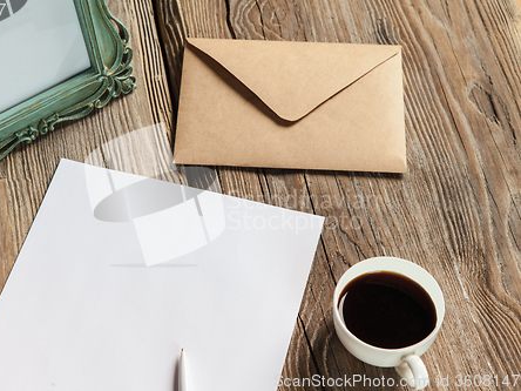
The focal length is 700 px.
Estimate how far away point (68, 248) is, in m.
0.53
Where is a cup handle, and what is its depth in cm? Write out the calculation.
Pixel: (413, 371)
Edge pixels: (403, 357), (425, 386)
Size in the image = sqrt((425 - 403)^2 + (386 - 357)^2) = 36 px
True size ≈ 2.3 cm
Distance from the camera = focal length * true size / size in the image = 700 * 2.3 / 36 = 44.7 cm
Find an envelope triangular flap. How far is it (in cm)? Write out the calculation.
Pixel: (296, 69)
Edge pixels: (188, 41), (394, 55)
Size in the image = sqrt((394 - 188)^2 + (55 - 41)^2) = 206 px
True size ≈ 16.8 cm
Distance from the camera = focal length * true size / size in the image = 700 * 16.8 / 206 = 57.1 cm
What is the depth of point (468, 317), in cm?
49.8
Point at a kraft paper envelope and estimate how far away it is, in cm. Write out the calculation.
Pixel: (292, 105)
Edge pixels: (180, 100), (403, 109)
Size in the image = sqrt((403 - 180)^2 + (109 - 100)^2) = 223 px
True size ≈ 17.9 cm
Distance from the camera = focal length * true size / size in the image = 700 * 17.9 / 223 = 56.2 cm
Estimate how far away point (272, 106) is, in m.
0.55
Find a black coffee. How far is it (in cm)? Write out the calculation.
Pixel: (387, 310)
Edge pixels: (340, 297), (434, 322)
Size in the image = sqrt((434 - 340)^2 + (322 - 297)^2) = 97 px
True size ≈ 6.5 cm
Distance from the camera = focal length * true size / size in the image = 700 * 6.5 / 97 = 46.9 cm
